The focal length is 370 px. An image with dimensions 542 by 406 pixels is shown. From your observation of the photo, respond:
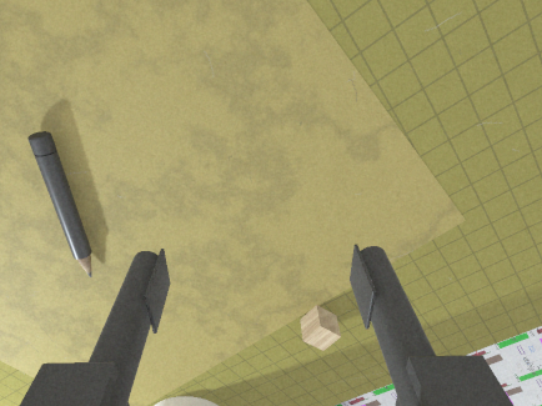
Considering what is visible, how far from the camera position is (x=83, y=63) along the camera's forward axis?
0.715ft

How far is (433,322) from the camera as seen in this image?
13.80 inches

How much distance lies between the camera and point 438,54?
0.736ft

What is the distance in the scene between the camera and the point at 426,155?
259 millimetres

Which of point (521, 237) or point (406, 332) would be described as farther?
point (521, 237)

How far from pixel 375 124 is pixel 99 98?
0.179 metres

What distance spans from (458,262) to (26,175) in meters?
0.341

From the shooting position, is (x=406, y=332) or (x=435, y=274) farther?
(x=435, y=274)

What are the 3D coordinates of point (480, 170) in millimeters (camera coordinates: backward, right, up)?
(-267, 147, 23)

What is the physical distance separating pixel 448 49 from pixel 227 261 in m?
0.214

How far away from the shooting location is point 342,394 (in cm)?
40.8

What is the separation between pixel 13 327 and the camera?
0.339 m

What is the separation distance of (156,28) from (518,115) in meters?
0.234

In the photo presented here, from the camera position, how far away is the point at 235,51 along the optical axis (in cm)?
21.8

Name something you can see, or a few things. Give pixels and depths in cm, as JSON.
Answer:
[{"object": "block", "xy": [320, 327], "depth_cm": 31.5}, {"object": "marker", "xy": [61, 196], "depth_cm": 25.1}]

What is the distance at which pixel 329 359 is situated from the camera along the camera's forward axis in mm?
375

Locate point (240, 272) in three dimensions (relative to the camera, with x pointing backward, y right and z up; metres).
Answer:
(-0.311, -0.026, -0.059)
